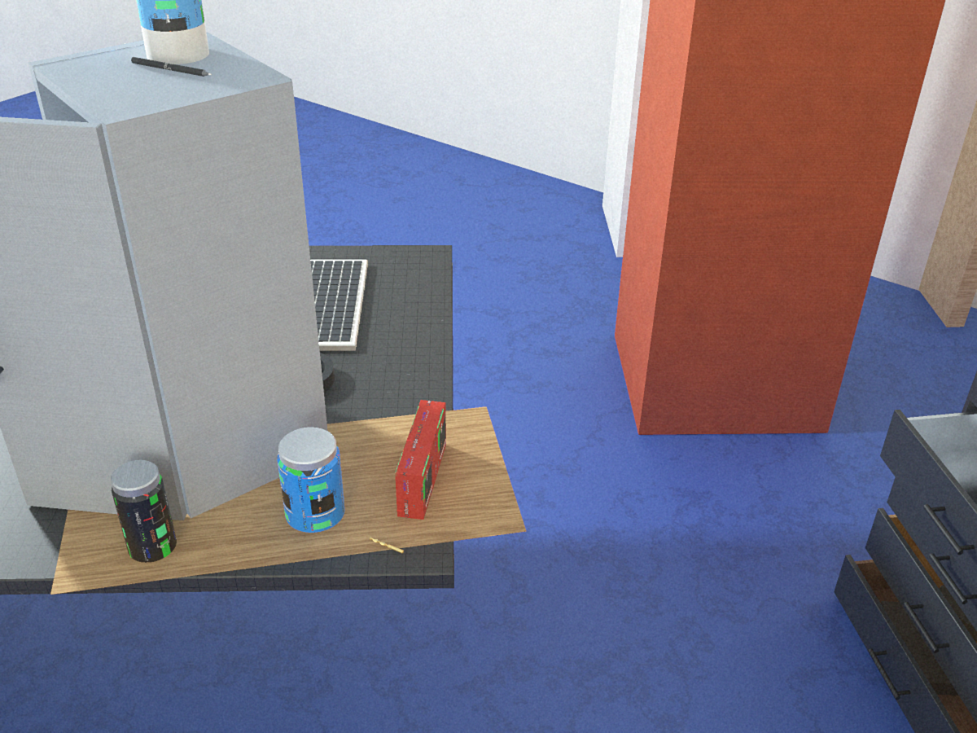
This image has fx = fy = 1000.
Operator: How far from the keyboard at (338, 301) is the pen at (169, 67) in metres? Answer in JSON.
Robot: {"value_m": 0.69}
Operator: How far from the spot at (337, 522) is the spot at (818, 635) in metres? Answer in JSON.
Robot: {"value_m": 1.26}
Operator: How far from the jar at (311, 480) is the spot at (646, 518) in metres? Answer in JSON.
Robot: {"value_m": 1.31}
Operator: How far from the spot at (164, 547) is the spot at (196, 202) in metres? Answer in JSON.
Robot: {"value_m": 0.47}
